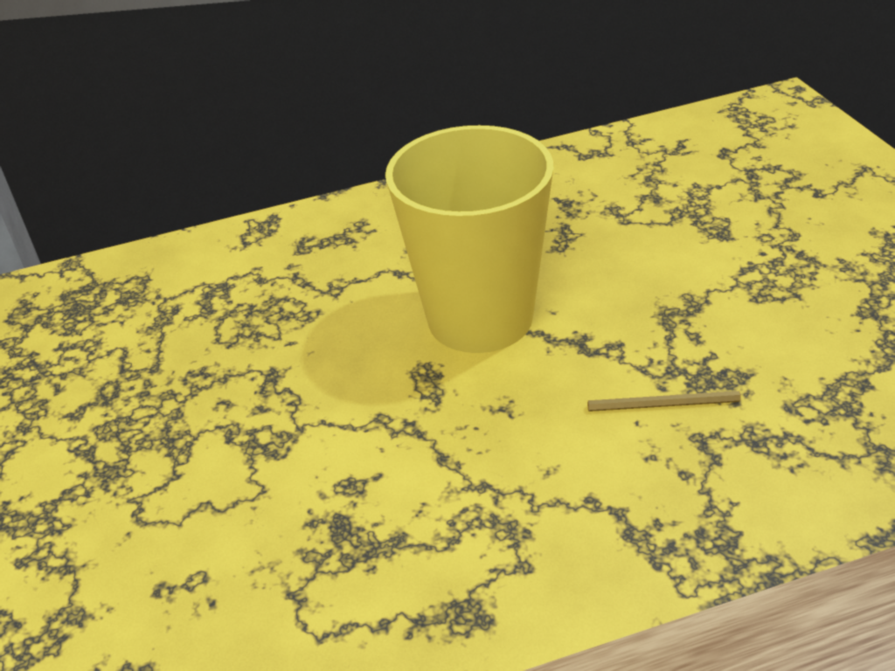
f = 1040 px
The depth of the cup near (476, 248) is 0.45 m.
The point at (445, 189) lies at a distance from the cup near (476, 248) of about 0.07 m.
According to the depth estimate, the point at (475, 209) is 0.52 m from the camera.
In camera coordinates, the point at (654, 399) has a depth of 0.46 m.
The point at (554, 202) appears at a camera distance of 0.60 m.
